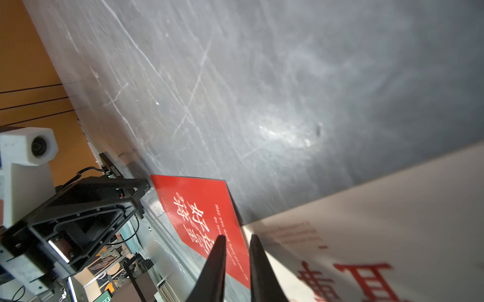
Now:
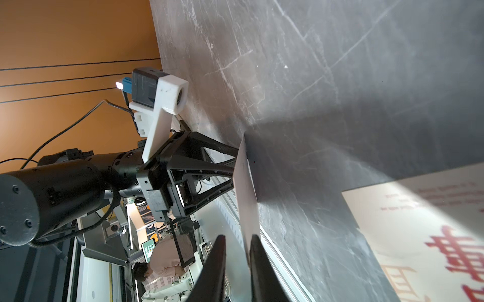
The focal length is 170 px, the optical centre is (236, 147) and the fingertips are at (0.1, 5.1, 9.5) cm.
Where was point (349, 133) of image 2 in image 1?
[220, 173]
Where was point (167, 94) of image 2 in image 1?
[14, 147]
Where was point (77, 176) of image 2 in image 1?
out of view
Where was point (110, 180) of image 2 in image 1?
out of view
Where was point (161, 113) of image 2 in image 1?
[16, 168]
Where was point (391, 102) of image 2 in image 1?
[236, 144]
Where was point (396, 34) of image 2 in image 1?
[218, 78]
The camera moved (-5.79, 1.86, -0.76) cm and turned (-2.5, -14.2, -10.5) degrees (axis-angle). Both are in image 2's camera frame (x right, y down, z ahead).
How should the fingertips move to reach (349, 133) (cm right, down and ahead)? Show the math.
In image 1: (220, 173)
Lens distortion: small
Corrected for the turn = (220, 173) rotated by (2.5, 14.2, 10.5) degrees = (258, 166)
Parallax in x = 258 − 349 = -91 px
Pixels from centre = 258 − 236 = 22 px
Depth = (focal length × move right − pixels from centre × move ahead) ÷ parallax = (170 × (-5.79) − 22 × (-0.76)) ÷ (-91) = (-984.3 − (-16.72)) ÷ (-91) = -967.58 ÷ (-91) = 10.6 cm
Right of the camera = (x − centre x) × depth ÷ focal length = (349 − 236) × 10.6 ÷ 170 = 7.0 cm
Down from the camera = (y − centre y) × depth ÷ focal length = (133 − 147) × 10.6 ÷ 170 = -0.9 cm
Offset = (right, down, depth) − fingertips = (7.0, -0.9, 10.6) − (0.1, 5.1, 9.5) = (6.9, -6.0, 1.1) cm
Between the fingers? no
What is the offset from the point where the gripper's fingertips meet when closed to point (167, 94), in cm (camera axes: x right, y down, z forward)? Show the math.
In image 1: (14, 147)
Lens distortion: small
Corrected for the turn = (14, 147) rotated by (2.5, 14.2, 10.5) degrees = (104, 112)
Parallax in x = 104 − 167 = -63 px
Pixels from centre = 104 − 236 = -132 px
Depth = (focal length × move right − pixels from centre × move ahead) ÷ parallax = (170 × (-5.79) − (-132) × (-0.76)) ÷ (-63) = (-984.3 − 100.32) ÷ (-63) = -1084.62 ÷ (-63) = 17.2 cm
Right of the camera ≈ -7.0 cm
Down from the camera ≈ -5.0 cm
Offset = (right, down, depth) − fingertips = (-7.0, -5.0, 17.2) − (0.1, 5.1, 9.5) = (-7.1, -10.1, 7.7) cm
Between the fingers? no
